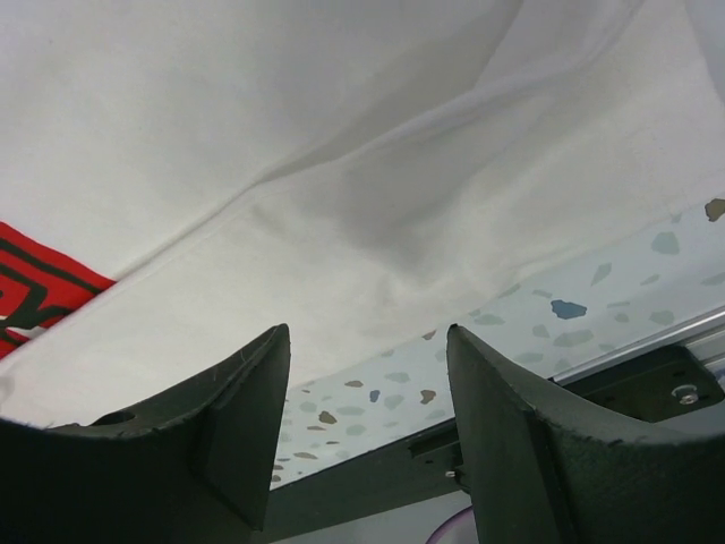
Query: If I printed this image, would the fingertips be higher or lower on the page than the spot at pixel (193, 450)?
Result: In the image, the fingertips appear higher than the spot at pixel (193, 450).
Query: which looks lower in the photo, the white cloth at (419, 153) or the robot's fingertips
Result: The robot's fingertips are lower in the photo.
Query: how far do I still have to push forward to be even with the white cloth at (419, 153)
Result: Roughly 49 mm ahead of the tips.
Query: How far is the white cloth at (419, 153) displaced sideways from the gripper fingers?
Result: Around 18 mm to the right.
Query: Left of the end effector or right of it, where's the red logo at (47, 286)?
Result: It's left for the red logo at (47, 286).
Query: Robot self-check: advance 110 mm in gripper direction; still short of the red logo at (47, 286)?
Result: No.
